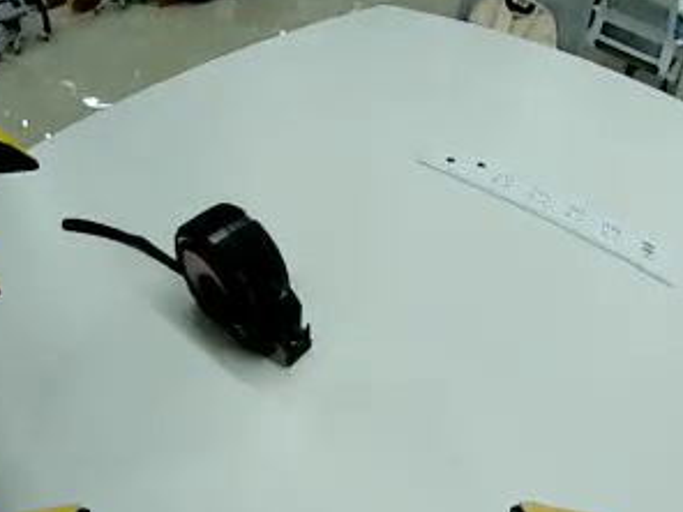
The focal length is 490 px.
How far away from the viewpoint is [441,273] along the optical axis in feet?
1.260

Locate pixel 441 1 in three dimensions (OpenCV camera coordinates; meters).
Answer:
(0.937, -2.313, 3.949)

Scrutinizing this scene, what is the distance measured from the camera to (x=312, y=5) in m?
3.752

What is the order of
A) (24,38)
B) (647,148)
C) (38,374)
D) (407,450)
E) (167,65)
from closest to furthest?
(407,450), (38,374), (647,148), (167,65), (24,38)

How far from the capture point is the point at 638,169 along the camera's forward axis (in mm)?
529

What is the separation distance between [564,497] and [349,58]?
68.7 cm

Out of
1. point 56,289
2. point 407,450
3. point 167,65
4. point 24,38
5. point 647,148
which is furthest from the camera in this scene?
point 24,38

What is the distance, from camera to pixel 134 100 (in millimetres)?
644

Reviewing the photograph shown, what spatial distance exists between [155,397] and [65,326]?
0.111 m

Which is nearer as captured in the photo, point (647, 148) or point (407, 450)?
point (407, 450)

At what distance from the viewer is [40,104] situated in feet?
8.331

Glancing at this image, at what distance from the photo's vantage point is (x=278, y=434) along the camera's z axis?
0.917 ft

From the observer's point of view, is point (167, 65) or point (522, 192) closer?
point (522, 192)

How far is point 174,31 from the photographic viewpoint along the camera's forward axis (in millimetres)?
3386

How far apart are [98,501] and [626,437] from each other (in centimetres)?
34.1

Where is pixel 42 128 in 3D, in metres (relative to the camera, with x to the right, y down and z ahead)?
(-1.635, -0.737, 2.281)

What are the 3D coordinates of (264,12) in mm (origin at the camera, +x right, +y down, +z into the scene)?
(-602, -2014, 3640)

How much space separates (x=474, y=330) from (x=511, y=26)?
4.355 ft

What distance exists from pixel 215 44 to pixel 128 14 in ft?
5.805

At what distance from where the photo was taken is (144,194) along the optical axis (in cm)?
46.4

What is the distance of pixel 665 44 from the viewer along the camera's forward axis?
6.677ft

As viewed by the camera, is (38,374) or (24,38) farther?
(24,38)

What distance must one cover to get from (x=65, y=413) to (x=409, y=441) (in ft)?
0.747
